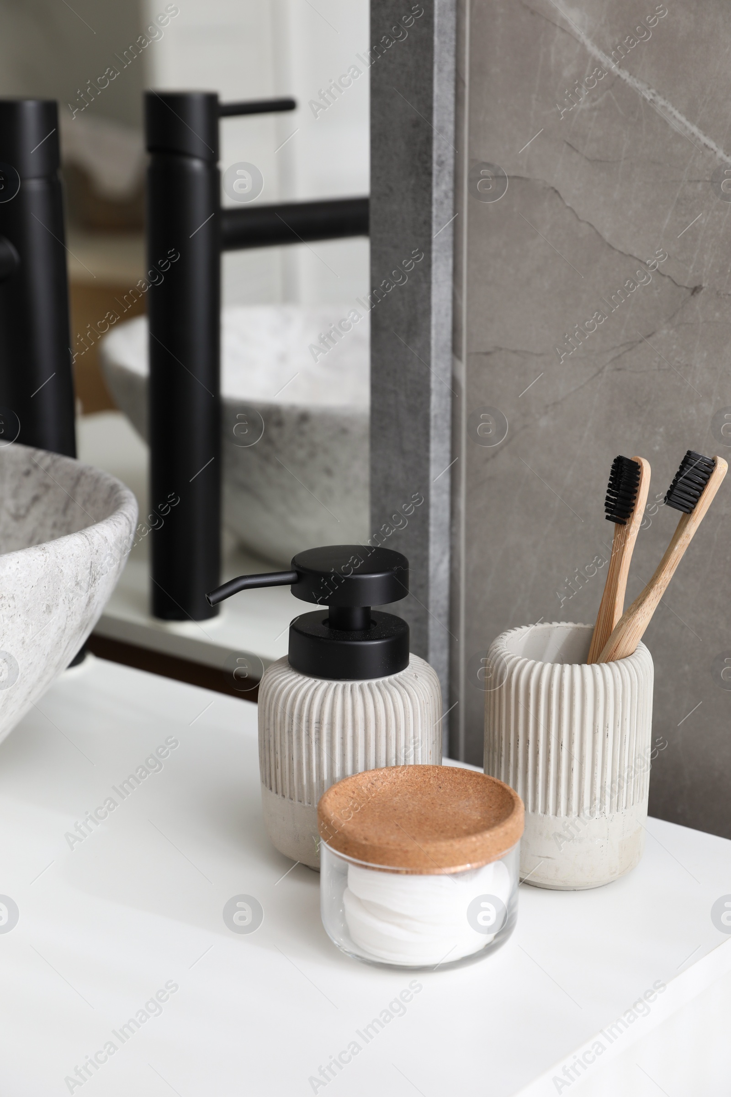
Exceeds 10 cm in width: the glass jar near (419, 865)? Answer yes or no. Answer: no
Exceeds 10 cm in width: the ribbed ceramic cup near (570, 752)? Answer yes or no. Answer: no
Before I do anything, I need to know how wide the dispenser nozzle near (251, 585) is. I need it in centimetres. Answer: It measures about 0.7 cm.
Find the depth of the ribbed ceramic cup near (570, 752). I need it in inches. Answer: Its depth is about 28.0 in.
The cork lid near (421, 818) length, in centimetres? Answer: Around 8.4 cm long.
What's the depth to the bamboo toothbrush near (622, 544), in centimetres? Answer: It's about 72.5 cm away.
